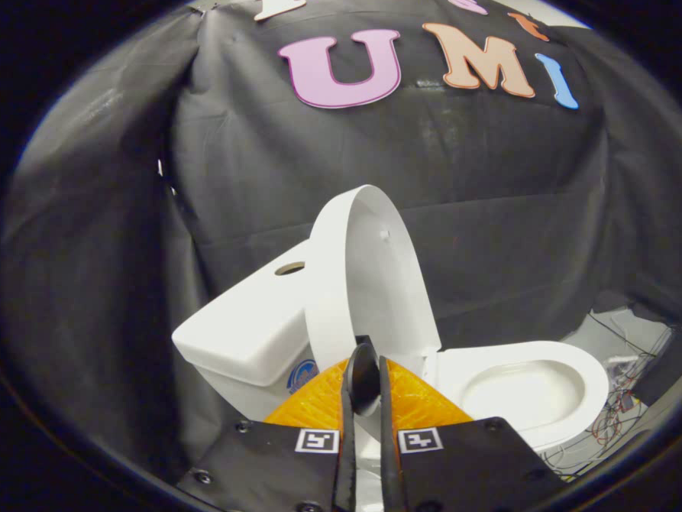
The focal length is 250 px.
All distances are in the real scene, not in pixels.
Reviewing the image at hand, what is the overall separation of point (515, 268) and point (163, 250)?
3.202 feet

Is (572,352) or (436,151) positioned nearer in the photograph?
(572,352)

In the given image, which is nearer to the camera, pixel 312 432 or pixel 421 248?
pixel 312 432

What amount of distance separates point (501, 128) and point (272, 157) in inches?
25.08

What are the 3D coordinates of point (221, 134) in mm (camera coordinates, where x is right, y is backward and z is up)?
(-328, -532, 366)

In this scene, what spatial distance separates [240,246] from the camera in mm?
619

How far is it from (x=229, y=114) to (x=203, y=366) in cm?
66.5

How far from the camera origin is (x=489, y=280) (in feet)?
2.174

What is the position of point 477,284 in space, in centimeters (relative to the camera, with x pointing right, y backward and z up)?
(40.7, -66.6, -9.7)

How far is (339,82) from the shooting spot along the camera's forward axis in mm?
493

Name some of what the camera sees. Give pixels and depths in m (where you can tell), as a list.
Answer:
- toilet lid (367,285)
- tank (246,335): 0.172 m
- bowl (527,385): 0.343 m

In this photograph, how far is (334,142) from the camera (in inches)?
21.94

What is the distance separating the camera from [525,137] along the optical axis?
0.518 meters

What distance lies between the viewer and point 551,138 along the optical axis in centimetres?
50.5

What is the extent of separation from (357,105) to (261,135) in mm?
252

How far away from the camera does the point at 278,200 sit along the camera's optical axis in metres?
0.594

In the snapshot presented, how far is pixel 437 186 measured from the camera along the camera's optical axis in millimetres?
590

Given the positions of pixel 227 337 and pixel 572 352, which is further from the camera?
pixel 572 352
